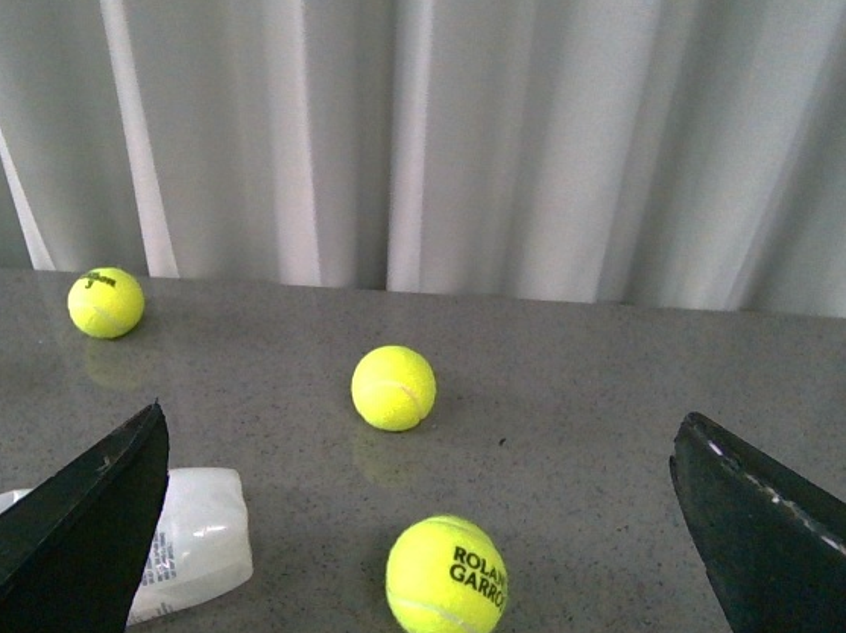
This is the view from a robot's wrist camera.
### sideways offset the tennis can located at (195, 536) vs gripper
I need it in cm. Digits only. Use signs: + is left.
+10.1

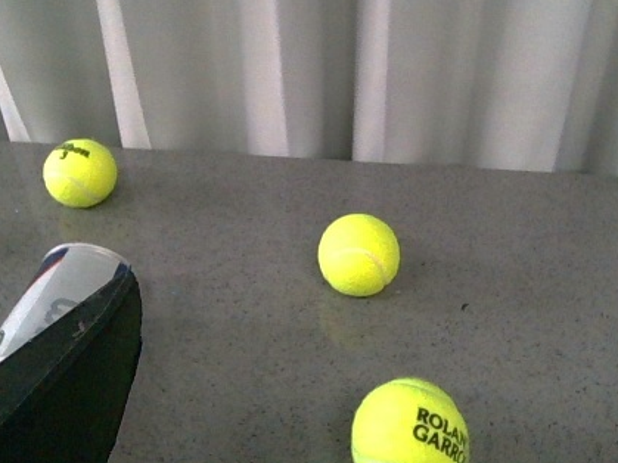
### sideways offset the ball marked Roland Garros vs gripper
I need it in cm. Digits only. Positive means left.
-3.5

